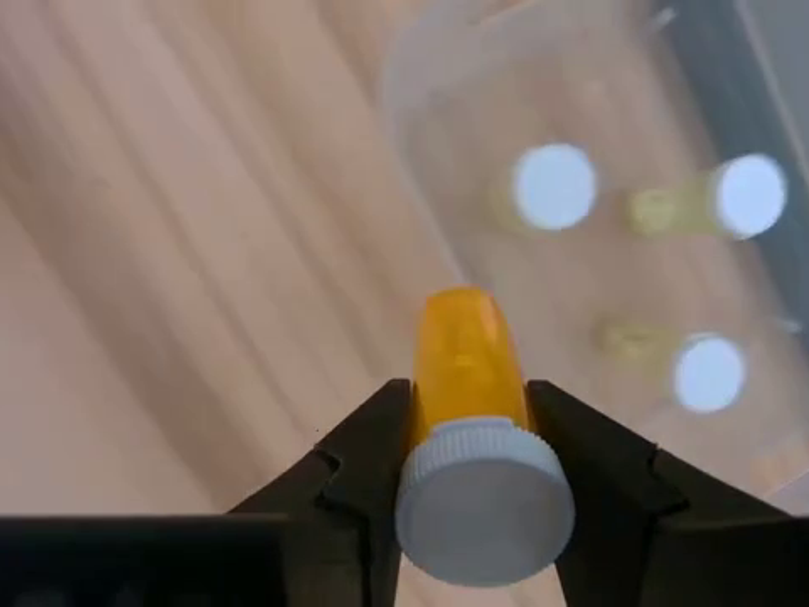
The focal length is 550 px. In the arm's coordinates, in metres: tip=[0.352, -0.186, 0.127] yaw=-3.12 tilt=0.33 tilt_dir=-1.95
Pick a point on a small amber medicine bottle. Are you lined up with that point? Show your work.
Small amber medicine bottle: at (466, 353)
Going straight down, the gripper lands at: (476, 398)
Gap right in the image ≈ -0.004 m
Gap up in the image ≈ 0.009 m
Image right, in the arm's axes = (cos(yaw), sin(yaw)) = (cos(-3.12), sin(-3.12)) = (-1.000, -0.022)
Image up, in the arm's axes = (-sin(yaw), cos(yaw)) = (0.022, -1.000)
Move = gap right × image right + gap up × image up = -0.004 × (-1.000, -0.022) + 0.009 × (0.022, -1.000) = (0.004, -0.009) m
Target = tip + move = (0.352, -0.186) + (0.004, -0.009) = (0.356, -0.195) m
Length of the move = √(0.004² + (-0.009)²) = 0.010 m
Lined up (within 0.02 m)? 0.010 < 0.02, so yes
